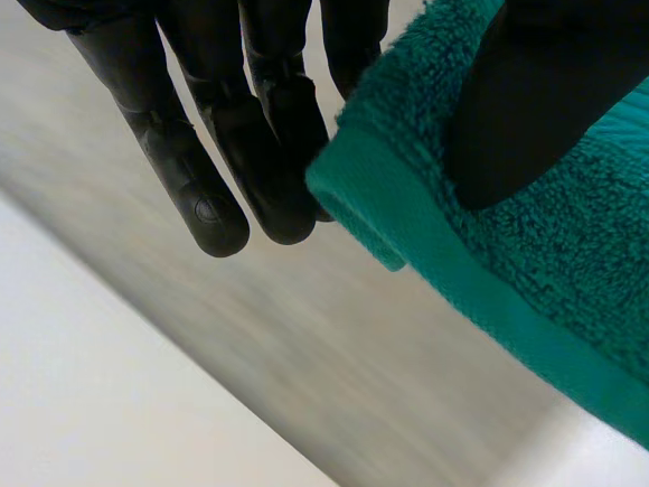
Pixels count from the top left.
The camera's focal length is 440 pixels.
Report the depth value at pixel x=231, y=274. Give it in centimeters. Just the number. 54.4
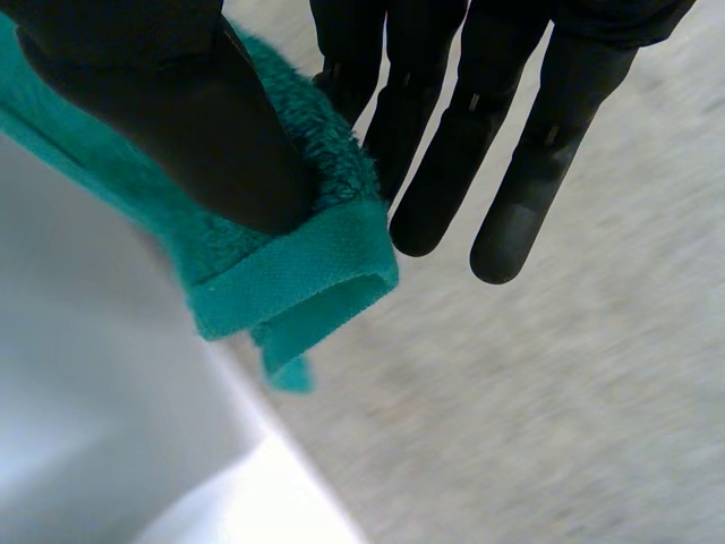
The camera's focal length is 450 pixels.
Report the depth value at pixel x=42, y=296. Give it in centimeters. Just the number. 37.6
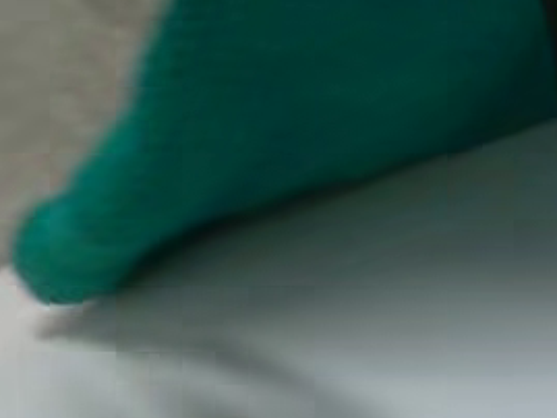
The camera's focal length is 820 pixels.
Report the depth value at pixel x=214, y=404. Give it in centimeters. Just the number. 27.5
